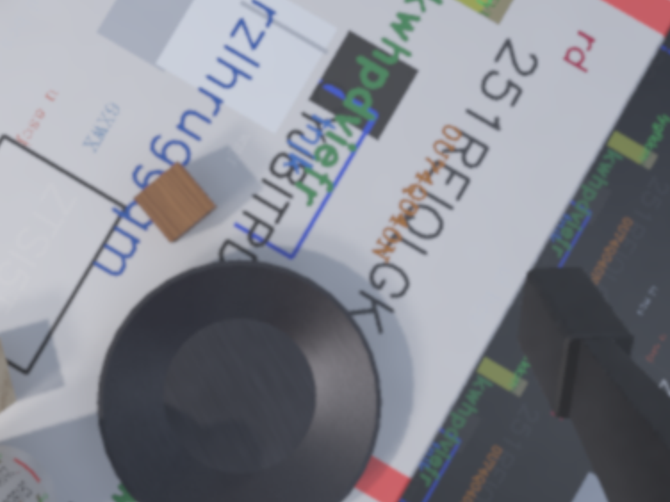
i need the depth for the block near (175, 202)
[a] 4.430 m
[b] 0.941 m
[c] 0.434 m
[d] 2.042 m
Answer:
c
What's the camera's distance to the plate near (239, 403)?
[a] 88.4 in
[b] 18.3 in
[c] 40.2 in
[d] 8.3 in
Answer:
b
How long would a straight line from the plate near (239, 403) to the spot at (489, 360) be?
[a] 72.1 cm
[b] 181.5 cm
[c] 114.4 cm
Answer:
a
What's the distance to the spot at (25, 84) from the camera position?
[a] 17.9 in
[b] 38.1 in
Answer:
a
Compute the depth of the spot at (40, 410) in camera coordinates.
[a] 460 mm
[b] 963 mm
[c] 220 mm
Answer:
a
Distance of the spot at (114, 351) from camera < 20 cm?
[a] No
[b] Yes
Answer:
a
